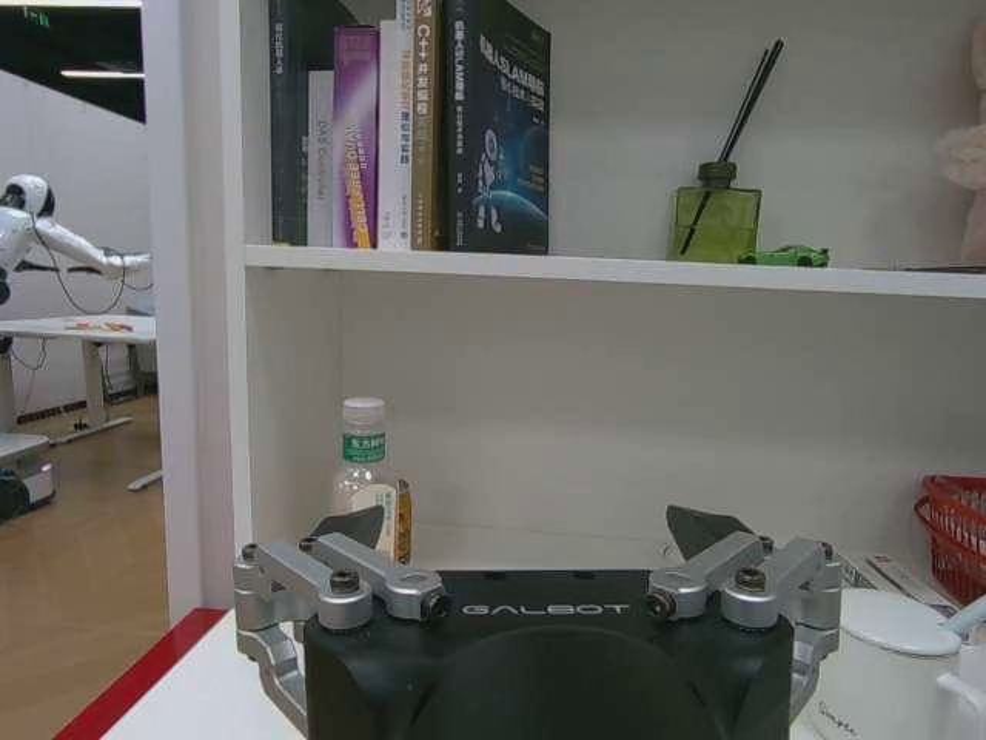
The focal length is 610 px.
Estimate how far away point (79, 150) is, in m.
4.29
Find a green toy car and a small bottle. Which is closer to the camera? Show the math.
Green toy car: pixel (795, 255), depth ≈ 56.1 cm
Small bottle: pixel (717, 215), depth ≈ 66.9 cm
Comparison: 56.1 < 66.9
Closer to the camera: green toy car
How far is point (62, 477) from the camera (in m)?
2.95
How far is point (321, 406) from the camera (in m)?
0.72
